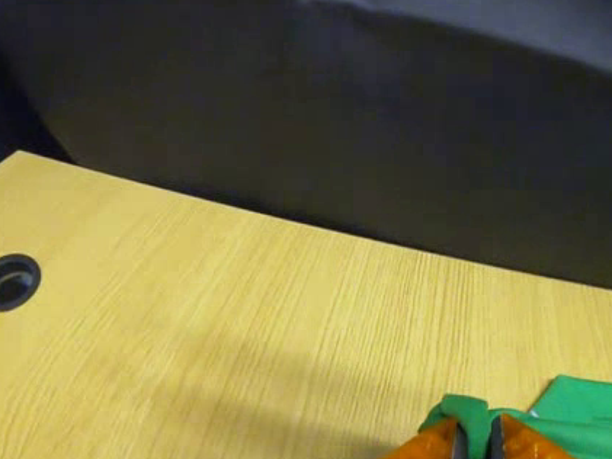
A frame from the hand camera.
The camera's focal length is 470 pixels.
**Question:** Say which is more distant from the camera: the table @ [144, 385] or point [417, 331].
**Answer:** point [417, 331]

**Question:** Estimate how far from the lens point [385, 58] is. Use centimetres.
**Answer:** approx. 24.9 centimetres

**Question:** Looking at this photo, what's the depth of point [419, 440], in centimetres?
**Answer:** approx. 11.8 centimetres

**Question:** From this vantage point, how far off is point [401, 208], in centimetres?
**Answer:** approx. 31.9 centimetres

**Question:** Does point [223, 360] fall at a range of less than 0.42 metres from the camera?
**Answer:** yes

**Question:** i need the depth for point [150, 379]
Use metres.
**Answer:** approx. 0.235 metres

